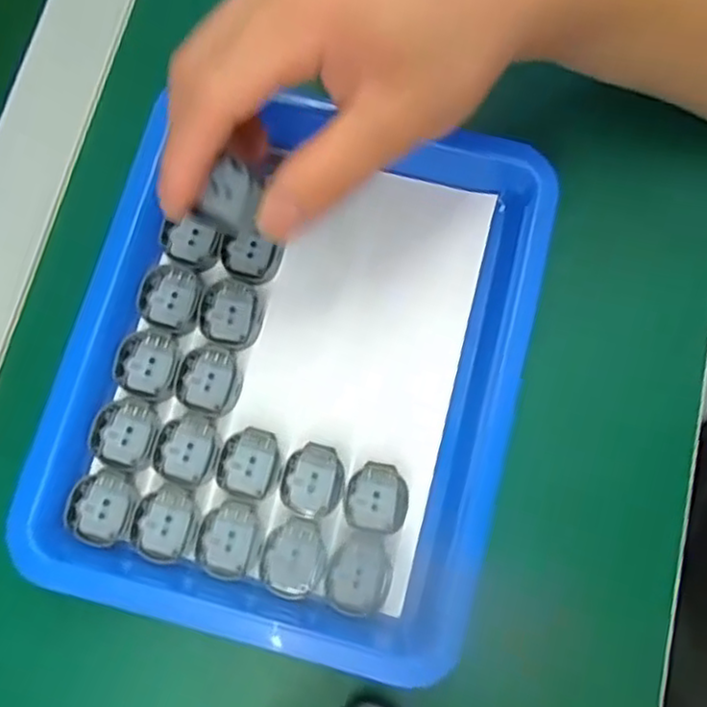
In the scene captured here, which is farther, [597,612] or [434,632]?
[597,612]

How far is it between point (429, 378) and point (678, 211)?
5.80 inches

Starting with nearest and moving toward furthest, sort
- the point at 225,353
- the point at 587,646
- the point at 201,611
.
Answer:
the point at 201,611 → the point at 225,353 → the point at 587,646

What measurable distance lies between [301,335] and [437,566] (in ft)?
0.368

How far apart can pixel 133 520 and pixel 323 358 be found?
0.335 feet

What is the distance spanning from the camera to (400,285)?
1.003 ft

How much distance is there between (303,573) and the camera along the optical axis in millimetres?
264

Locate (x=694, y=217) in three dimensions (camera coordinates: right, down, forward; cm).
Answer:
(16.4, -6.5, 32.9)

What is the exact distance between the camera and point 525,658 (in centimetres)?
31.1

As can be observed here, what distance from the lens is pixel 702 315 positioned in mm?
338

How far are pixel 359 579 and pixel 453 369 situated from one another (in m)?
0.100

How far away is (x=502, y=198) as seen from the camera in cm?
30.0

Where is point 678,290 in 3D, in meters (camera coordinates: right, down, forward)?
(0.161, -0.031, 0.338)

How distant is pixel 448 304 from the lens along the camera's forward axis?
30.7 centimetres

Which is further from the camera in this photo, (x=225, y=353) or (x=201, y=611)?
(x=225, y=353)

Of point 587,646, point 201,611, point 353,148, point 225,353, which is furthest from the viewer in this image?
point 587,646

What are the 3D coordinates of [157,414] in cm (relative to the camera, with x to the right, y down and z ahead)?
(-8.0, 2.5, 27.6)

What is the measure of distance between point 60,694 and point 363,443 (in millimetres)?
190

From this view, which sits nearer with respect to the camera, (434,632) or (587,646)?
(434,632)

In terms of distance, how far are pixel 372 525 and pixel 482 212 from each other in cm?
14.4

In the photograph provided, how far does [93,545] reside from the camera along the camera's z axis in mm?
264

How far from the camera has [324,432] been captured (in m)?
0.291

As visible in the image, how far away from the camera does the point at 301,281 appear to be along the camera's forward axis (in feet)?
0.978
